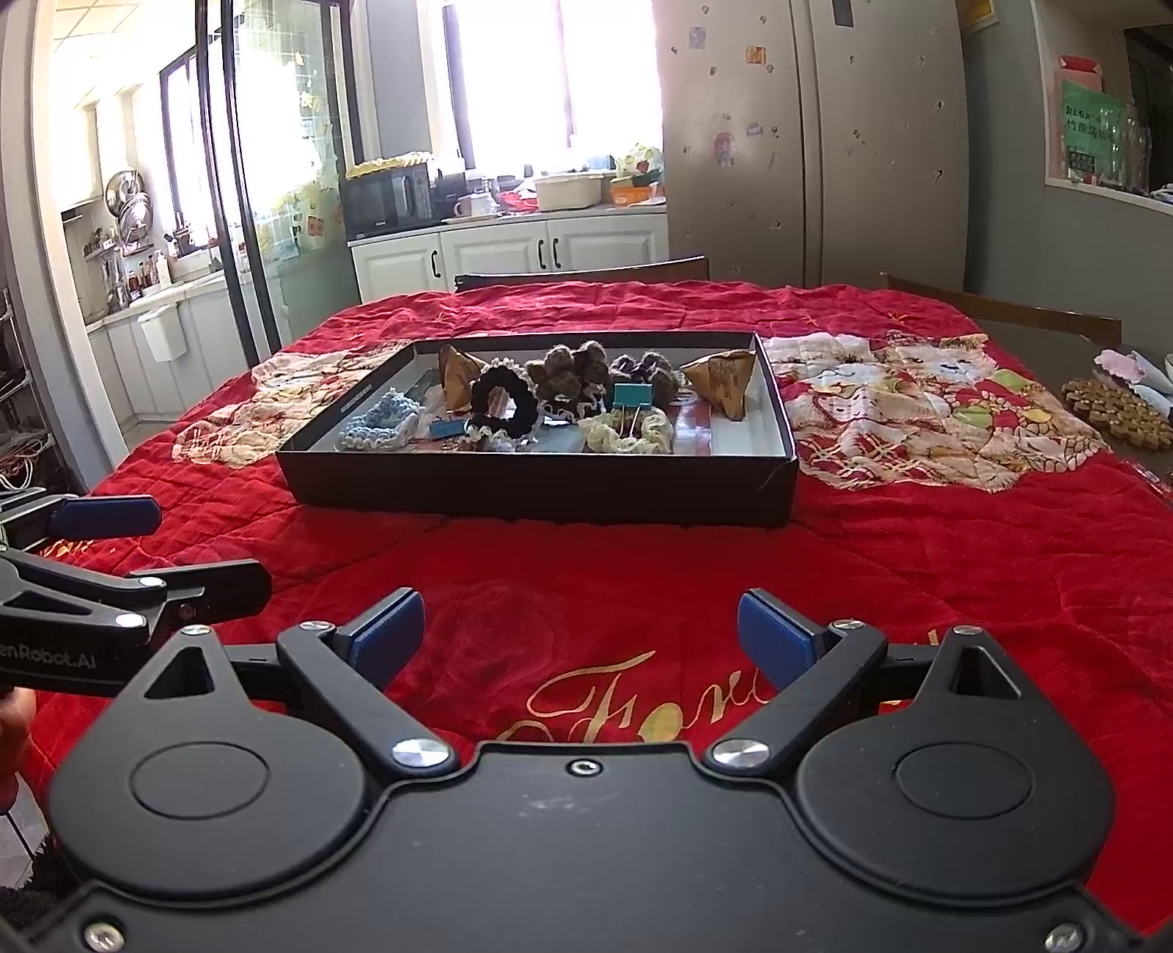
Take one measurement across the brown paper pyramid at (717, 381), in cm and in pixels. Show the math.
Physical size ~ 4.8 cm
Edge pixels: (684, 375), (747, 387)
Size in the image = sqrt((747 - 684)**2 + (387 - 375)**2) = 64 px
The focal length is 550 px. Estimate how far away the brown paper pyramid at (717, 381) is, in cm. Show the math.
Depth = focal length * physical size / size in the image = 550 * 4.8 / 64 = 41.2 cm
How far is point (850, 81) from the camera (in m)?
1.08
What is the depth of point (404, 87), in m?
2.00
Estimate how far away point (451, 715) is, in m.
0.19
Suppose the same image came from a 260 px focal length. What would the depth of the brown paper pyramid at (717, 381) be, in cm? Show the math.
Depth = focal length * physical size / size in the image = 260 * 4.8 / 64 = 19.5 cm
